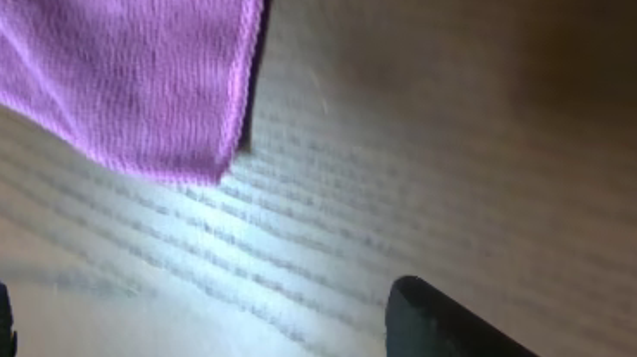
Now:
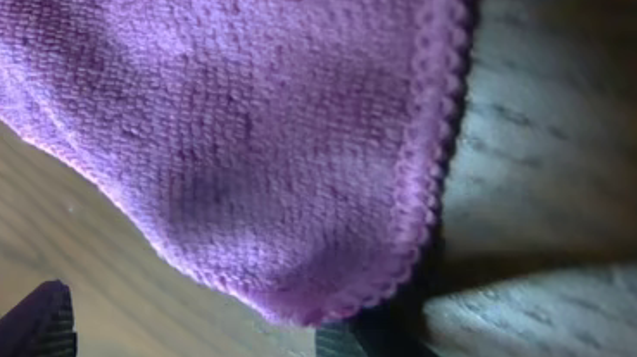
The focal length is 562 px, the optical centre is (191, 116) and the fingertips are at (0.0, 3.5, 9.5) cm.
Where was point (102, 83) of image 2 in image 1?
[66, 29]
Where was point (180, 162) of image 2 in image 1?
[113, 76]
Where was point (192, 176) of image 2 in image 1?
[118, 86]
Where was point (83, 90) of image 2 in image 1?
[53, 32]
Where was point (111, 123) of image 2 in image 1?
[72, 52]
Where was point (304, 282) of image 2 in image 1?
[178, 152]
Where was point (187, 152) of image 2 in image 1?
[118, 70]
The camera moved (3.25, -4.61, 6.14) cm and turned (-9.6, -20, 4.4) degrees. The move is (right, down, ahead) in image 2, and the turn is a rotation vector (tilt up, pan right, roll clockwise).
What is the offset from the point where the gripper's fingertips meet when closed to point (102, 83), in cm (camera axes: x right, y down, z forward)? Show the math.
Same point in image 1: (66, 29)
Lens distortion: small
Without the rotation = (66, 29) rotated by (9.6, 20, -4.4) degrees = (254, -67)
Disparity in x = 254 - 102 = 152 px
Pixels from centre = 254 - 191 = 63 px
Depth = (focal length × move right - pixels from centre × move ahead) / disparity = (562 × 3.25 - 63 × 6.14) / 152 = (1826.5 - 386.82) / 152 = 1439.68 / 152 = 9.5 cm
Right of the camera = (x - centre x) × depth / focal length = (102 - 191) × 9.5 / 562 = -1.5 cm
Down from the camera = (y - centre y) × depth / focal length = (83 - 116) × 9.5 / 562 = -0.6 cm
From the fingertips = (right, down, depth) - fingertips = (-1.5, -0.6, 9.5) - (0.0, 3.5, 9.5) = (-1.5, -4.1, 0.0) cm
Between the fingers? no
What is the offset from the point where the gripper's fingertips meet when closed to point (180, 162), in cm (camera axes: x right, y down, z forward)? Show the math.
Same point in image 1: (113, 76)
Lens distortion: small
Without the rotation = (113, 76) rotated by (9.6, 20, -4.4) degrees = (306, -24)
Disparity in y = -24 - 162 = -186 px
Pixels from centre = -24 - 116 = -140 px
Depth = (focal length × move down - pixels from centre × move ahead) / disparity = (562 × (-4.61) - (-140) × 6.14) / (-186) = (-2590.82 - (-859.6)) / (-186) = -1731.22 / (-186) = 9.3 cm
Right of the camera = (x - centre x) × depth / focal length = (180 - 191) × 9.3 / 562 = -0.2 cm
Down from the camera = (y - centre y) × depth / focal length = (162 - 116) × 9.3 / 562 = 0.8 cm
From the fingertips = (right, down, depth) - fingertips = (-0.2, 0.8, 9.3) - (0.0, 3.5, 9.5) = (-0.2, -2.7, -0.2) cm
Between the fingers? no
